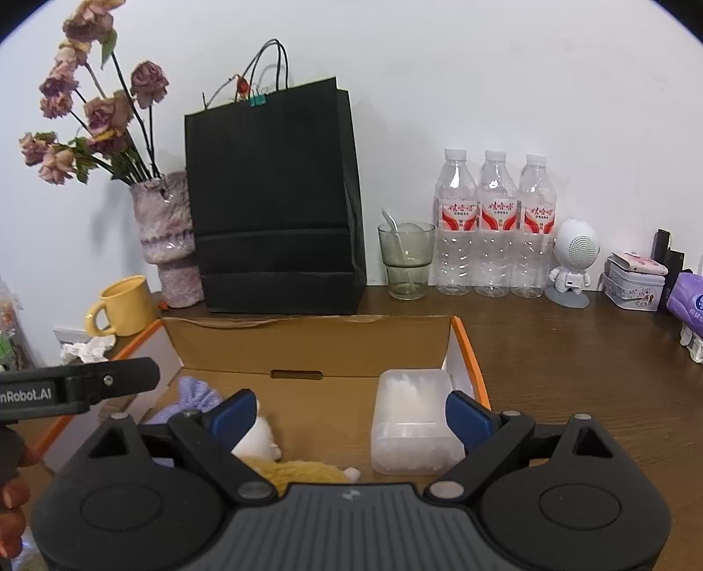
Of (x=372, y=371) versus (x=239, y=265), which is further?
(x=239, y=265)

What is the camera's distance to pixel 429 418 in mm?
224

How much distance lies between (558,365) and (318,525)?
1.218 ft

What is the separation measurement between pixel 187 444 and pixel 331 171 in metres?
0.38

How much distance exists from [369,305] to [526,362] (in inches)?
9.85

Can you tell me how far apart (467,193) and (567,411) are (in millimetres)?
321

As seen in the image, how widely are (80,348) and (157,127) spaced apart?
45.1 cm

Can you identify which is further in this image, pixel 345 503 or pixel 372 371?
pixel 372 371

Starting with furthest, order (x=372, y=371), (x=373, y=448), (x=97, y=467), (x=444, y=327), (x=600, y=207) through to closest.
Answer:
(x=600, y=207) > (x=372, y=371) > (x=444, y=327) > (x=373, y=448) > (x=97, y=467)

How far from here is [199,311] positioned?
1.727 feet

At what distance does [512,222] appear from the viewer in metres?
0.43

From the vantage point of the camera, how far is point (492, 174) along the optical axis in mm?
419

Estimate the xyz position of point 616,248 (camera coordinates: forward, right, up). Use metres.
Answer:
(0.446, 0.486, 0.123)

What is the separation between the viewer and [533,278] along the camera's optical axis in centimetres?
47.2

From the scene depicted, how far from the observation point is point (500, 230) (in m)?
0.43

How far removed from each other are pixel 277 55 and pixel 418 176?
1.057ft

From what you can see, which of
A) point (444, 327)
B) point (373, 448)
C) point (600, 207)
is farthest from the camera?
point (600, 207)

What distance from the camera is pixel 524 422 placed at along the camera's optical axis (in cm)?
8.0

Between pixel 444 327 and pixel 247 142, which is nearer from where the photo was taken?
pixel 444 327

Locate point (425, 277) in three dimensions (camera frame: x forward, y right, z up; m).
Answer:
(0.494, 0.111, 0.059)

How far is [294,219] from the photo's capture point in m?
0.43

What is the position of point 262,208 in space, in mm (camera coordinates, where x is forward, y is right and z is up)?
(430, -128, 150)

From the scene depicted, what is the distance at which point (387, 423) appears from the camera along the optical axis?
0.737 feet
